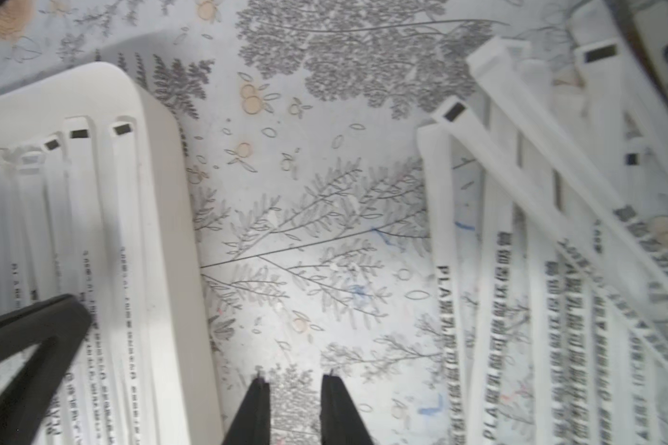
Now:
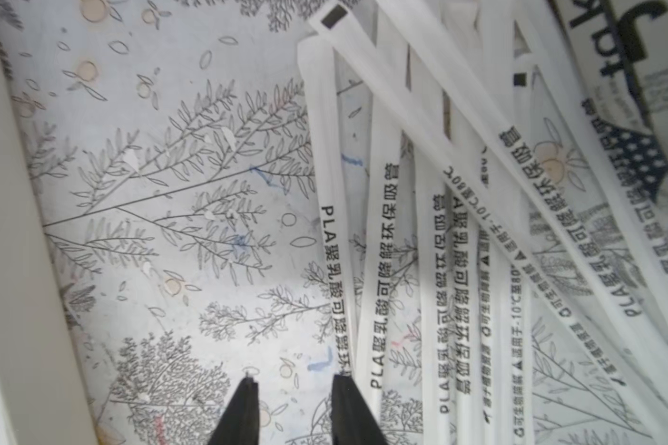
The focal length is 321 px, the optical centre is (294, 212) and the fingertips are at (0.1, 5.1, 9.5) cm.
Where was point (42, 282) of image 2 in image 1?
[195, 312]
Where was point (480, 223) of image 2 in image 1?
[596, 290]
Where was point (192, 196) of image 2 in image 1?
[320, 250]
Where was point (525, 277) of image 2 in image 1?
[647, 345]
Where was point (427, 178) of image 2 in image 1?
[539, 246]
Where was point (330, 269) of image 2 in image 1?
[444, 321]
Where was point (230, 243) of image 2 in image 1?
[351, 292]
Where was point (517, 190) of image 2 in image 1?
[633, 261]
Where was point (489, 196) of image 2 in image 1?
[604, 265]
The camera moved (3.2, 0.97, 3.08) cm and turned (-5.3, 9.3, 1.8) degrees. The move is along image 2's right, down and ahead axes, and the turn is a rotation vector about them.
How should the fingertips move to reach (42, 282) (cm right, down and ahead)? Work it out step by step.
Same point in image 1: (195, 312)
Lens distortion: small
With the camera's turn undone = (195, 312) rotated by (5.3, -9.3, -1.8) degrees = (141, 290)
Parallax in x = 141 - 42 = 99 px
Pixels from centre = 141 - 294 = -153 px
Depth = (focal length × move right - pixels from centre × move ahead) / parallax = (321 × 3.2 - (-153) × 3.08) / 99 = (1027.2 - (-471.24)) / 99 = 1498.44 / 99 = 15.1 cm
Right of the camera ≈ -11.9 cm
Down from the camera ≈ 3.1 cm
From the fingertips = (right, down, depth) - fingertips = (-11.9, 3.1, 15.1) - (0.1, 5.1, 9.5) = (-12.0, -2.0, 5.6) cm
Would closing now pinch that exact spot? no
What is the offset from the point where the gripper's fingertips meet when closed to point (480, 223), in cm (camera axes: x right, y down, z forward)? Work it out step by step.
Same point in image 1: (596, 290)
Lens distortion: small
With the camera's turn undone = (596, 290) rotated by (5.3, -9.3, -1.8) degrees = (508, 244)
Parallax in x = 508 - 480 = 28 px
Pixels from centre = 508 - 294 = 214 px
Depth = (focal length × move right - pixels from centre × move ahead) / parallax = (321 × 3.2 - 214 × 3.08) / 28 = (1027.2 - 659.12) / 28 = 368.08 / 28 = 13.1 cm
Right of the camera = (x - centre x) × depth / focal length = (480 - 294) × 13.1 / 321 = 7.6 cm
Down from the camera = (y - centre y) × depth / focal length = (223 - 212) × 13.1 / 321 = 0.4 cm
From the fingertips = (right, down, depth) - fingertips = (7.6, 0.4, 13.1) - (0.1, 5.1, 9.5) = (7.5, -4.7, 3.6) cm
Would closing now pinch that exact spot? no
